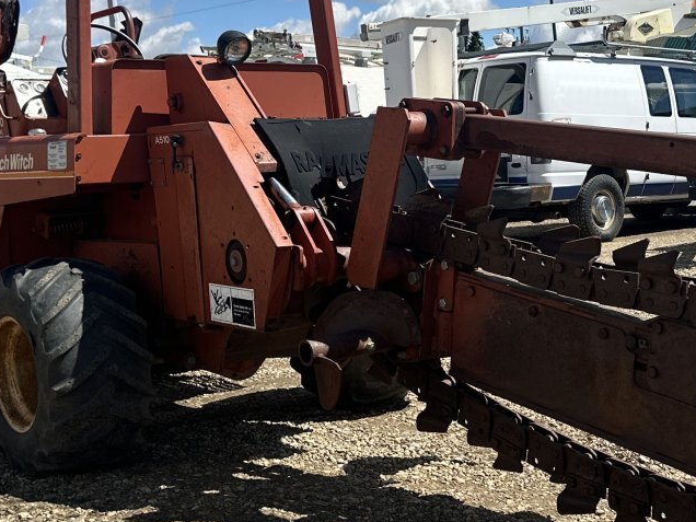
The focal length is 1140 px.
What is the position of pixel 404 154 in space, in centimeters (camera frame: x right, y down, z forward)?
(23, -43, 457)

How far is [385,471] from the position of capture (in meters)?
5.42

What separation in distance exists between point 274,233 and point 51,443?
1466 millimetres

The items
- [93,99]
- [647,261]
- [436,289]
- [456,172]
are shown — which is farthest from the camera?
[456,172]

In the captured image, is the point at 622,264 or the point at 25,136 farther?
the point at 25,136

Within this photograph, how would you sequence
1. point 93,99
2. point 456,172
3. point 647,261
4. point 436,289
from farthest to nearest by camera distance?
point 456,172, point 93,99, point 436,289, point 647,261

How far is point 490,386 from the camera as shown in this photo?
4422mm

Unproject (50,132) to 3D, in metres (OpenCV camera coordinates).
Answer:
(-1.54, -0.67, 6.02)

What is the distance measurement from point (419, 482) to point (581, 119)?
30.2ft

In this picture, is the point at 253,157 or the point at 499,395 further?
the point at 253,157

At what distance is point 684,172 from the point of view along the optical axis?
389 centimetres

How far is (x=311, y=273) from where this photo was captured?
498cm

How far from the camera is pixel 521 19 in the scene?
20.1 meters

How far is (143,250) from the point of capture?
577 cm

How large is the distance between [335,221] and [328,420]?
1.57m

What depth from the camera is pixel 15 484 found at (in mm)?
5584

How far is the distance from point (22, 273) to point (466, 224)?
2246mm

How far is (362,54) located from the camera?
23909mm

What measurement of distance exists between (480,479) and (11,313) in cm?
233

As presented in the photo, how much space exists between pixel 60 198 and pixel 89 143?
0.87m

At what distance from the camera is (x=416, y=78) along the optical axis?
53.9 feet

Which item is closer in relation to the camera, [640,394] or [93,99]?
[640,394]

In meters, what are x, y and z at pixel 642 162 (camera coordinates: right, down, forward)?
(1.05, -0.35, 4.02)
